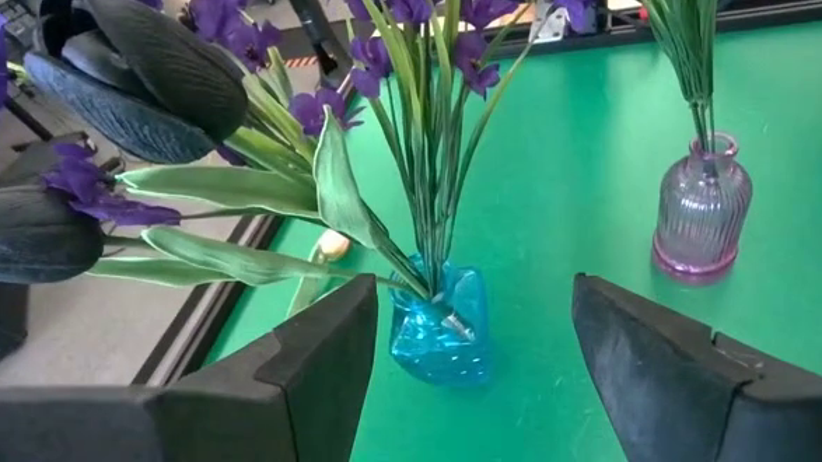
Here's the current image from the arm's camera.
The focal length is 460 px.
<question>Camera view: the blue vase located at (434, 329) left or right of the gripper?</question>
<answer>Should be left.</answer>
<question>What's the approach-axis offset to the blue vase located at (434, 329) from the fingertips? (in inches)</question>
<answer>Roughly 6.4 in.</answer>
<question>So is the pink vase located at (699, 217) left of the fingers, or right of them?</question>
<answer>The answer is right.</answer>
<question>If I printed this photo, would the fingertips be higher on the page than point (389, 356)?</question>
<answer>Yes.</answer>
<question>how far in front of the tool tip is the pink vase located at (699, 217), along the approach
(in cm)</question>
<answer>About 21.0 cm, forward only.</answer>
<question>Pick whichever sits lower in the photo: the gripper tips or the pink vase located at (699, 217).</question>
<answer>The gripper tips are lower in the photo.</answer>
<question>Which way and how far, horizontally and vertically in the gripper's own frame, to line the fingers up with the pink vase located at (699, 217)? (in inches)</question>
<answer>It's 7.0 in right and 2.3 in down.</answer>
